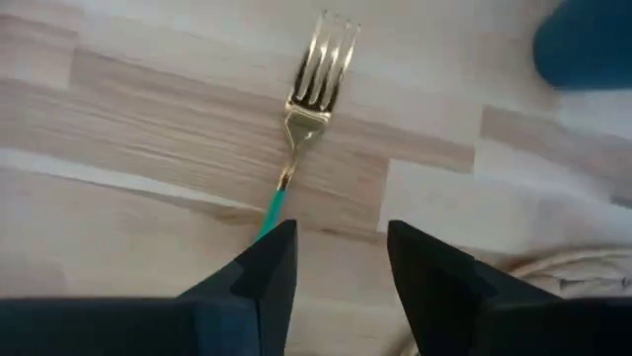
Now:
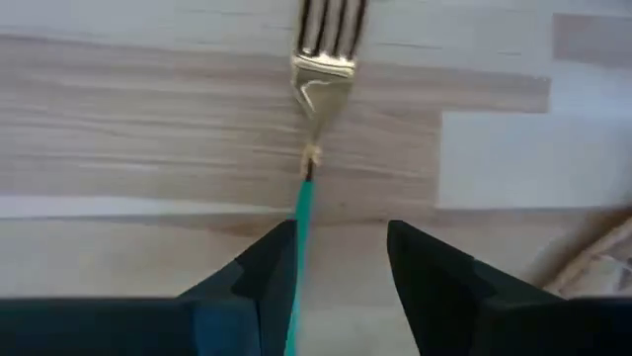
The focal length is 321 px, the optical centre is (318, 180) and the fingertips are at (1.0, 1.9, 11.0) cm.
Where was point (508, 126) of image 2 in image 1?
[439, 178]
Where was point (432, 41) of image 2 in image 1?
[389, 107]
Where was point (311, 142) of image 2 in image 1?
[289, 164]
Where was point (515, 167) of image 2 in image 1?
[442, 210]
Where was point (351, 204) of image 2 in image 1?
[311, 215]
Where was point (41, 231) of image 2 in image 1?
[76, 190]
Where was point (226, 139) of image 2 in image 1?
[226, 150]
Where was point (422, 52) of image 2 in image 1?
[380, 114]
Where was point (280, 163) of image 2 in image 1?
[263, 174]
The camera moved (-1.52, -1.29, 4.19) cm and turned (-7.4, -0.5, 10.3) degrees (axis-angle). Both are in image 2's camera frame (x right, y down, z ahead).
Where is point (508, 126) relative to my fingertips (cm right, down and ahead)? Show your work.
In image 1: (439, 178)
Lens distortion: small
Without the rotation = (439, 178) rotated by (7.4, 0.5, -10.3) degrees = (438, 114)
Shift in x = 438 - 508 = -70 px
Pixels from centre = 438 - 318 = 120 px
Depth = (focal length * move right - pixels from centre * move ahead) / shift = (321 * (-1.52) - 120 * 4.19) / (-70) = (-487.92 - 502.8) / (-70) = -990.72 / (-70) = 14.2 cm
Right of the camera = (x - centre x) * depth / focal length = (508 - 318) * 14.2 / 321 = 8.4 cm
Down from the camera = (y - centre y) * depth / focal length = (126 - 180) * 14.2 / 321 = -2.4 cm
From the fingertips = (right, down, depth) - fingertips = (8.4, -2.4, 14.2) - (1.0, 1.9, 11.0) = (7.4, -4.3, 3.2) cm
If I closed now, would that point be between the fingertips? no
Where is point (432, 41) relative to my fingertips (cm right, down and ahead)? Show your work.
In image 1: (389, 107)
Lens distortion: small
Without the rotation = (389, 107) rotated by (7.4, 0.5, -10.3) degrees = (376, 49)
Shift in x = 376 - 432 = -56 px
Pixels from centre = 376 - 318 = 58 px
Depth = (focal length * move right - pixels from centre * move ahead) / shift = (321 * (-1.52) - 58 * 4.19) / (-56) = (-487.92 - 243.02) / (-56) = -730.94 / (-56) = 13.1 cm
Right of the camera = (x - centre x) * depth / focal length = (432 - 318) * 13.1 / 321 = 4.7 cm
Down from the camera = (y - centre y) * depth / focal length = (41 - 180) * 13.1 / 321 = -5.7 cm
From the fingertips = (right, down, depth) - fingertips = (4.7, -5.7, 13.1) - (1.0, 1.9, 11.0) = (3.7, -7.6, 2.1) cm
If I closed now, would that point be between the fingertips? no
